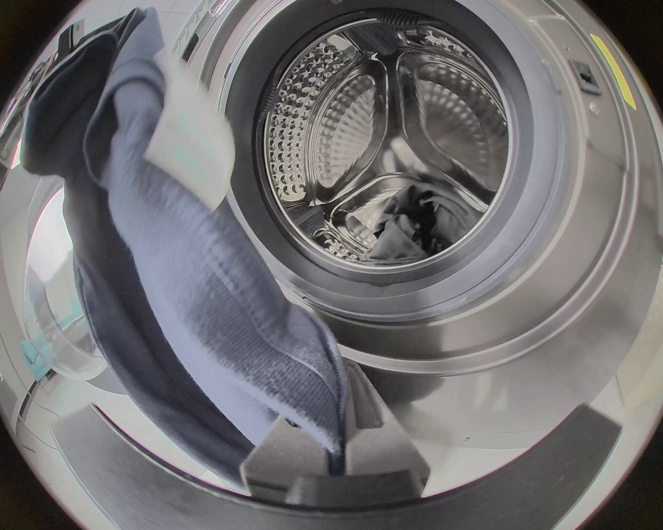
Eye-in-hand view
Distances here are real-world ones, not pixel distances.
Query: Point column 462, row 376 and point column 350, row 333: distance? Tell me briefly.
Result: roughly 12.4 cm
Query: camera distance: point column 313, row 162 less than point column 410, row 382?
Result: No
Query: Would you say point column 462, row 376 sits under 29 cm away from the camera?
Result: Yes
